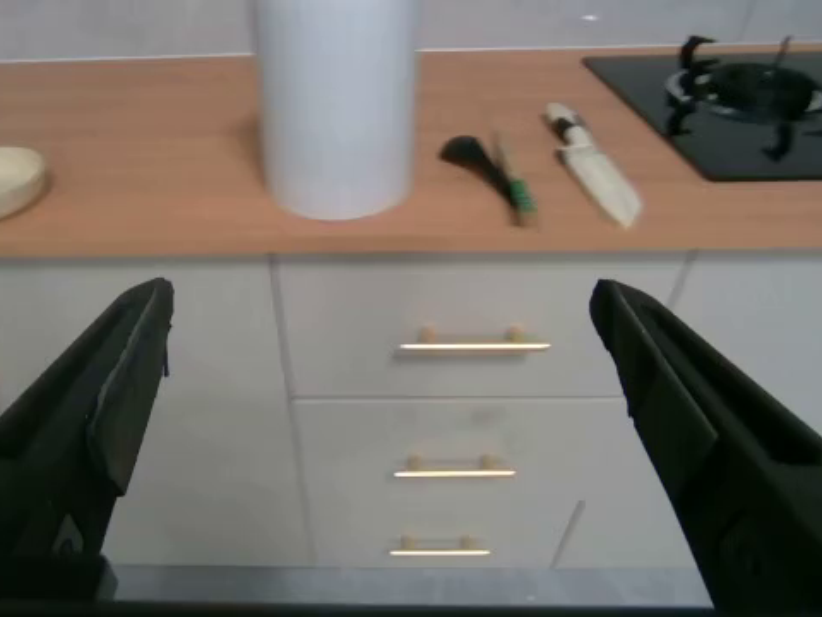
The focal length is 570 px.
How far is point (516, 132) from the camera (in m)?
0.64
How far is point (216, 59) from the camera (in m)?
0.91
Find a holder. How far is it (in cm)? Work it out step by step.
Pixel: (333, 103)
Opposite edges: (261, 110), (413, 110)
Span in the image = 413 - 261 = 152 px
Physical span ≈ 12.7 cm
Depth = focal length * physical span / span in the image = 570 * 12.7 / 152 = 47.6 cm
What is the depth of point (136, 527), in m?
0.85
